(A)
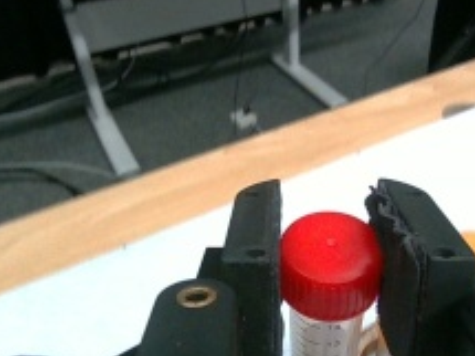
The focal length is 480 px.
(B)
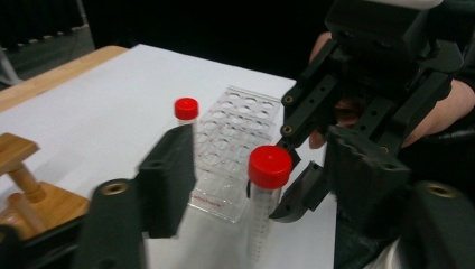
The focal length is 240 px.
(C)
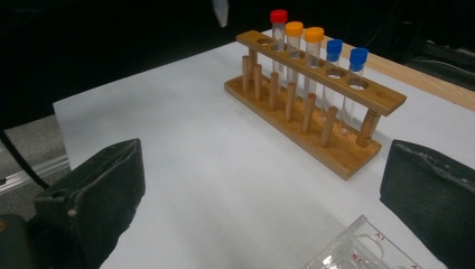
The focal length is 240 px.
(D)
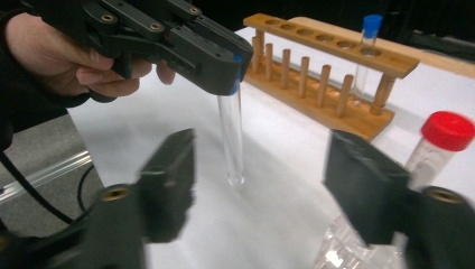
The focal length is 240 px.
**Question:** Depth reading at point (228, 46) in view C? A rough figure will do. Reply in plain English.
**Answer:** The distance from the camera to point (228, 46) in view C is 0.55 meters.

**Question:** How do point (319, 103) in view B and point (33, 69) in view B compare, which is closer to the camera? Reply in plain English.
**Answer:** Comparing point (319, 103) in view B and point (33, 69) in view B, the smaller distance from the camera belongs to point (319, 103) in view B.

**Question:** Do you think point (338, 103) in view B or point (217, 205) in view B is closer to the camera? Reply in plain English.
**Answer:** Looking at point (338, 103) in view B and point (217, 205) in view B, what sits nearer the lens is point (338, 103) in view B.

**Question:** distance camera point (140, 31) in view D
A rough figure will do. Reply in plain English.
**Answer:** The estimated depth of point (140, 31) in view D from the camera is 0.12 meters.

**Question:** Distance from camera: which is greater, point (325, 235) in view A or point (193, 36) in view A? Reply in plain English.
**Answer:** Between point (325, 235) in view A and point (193, 36) in view A, the object deeper in the scene is point (193, 36) in view A.

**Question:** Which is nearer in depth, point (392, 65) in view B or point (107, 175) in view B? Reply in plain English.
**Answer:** Checking point (392, 65) in view B against point (107, 175) in view B, the one with less depth is point (392, 65) in view B.

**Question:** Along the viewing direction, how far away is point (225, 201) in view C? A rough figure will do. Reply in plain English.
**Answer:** Measured from the camera, point (225, 201) in view C is 0.26 meters away.

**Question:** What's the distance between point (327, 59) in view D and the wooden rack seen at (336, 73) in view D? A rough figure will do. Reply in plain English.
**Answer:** The segment joining point (327, 59) in view D and the wooden rack seen at (336, 73) in view D has a length of 0.05 meters.

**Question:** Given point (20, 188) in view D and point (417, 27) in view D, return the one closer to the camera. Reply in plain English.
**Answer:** Between point (20, 188) in view D and point (417, 27) in view D, the one that comes first in depth is point (20, 188) in view D.

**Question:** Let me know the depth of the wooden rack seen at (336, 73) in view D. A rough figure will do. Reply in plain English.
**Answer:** Seen from the camera, the wooden rack seen at (336, 73) in view D lies at a depth of 0.41 meters.

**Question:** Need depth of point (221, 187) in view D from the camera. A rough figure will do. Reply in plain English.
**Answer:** Measured from the camera, point (221, 187) in view D is 0.26 meters away.

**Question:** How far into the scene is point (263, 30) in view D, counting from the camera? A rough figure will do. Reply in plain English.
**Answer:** The camera sees point (263, 30) in view D at a depth of 0.36 meters.

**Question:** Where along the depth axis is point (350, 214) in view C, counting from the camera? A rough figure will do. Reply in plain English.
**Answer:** The range from the camera to point (350, 214) in view C is 0.25 meters.

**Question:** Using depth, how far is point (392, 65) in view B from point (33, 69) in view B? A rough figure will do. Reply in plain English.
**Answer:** distance from point (392, 65) in view B to point (33, 69) in view B is roughly 2.16 meters

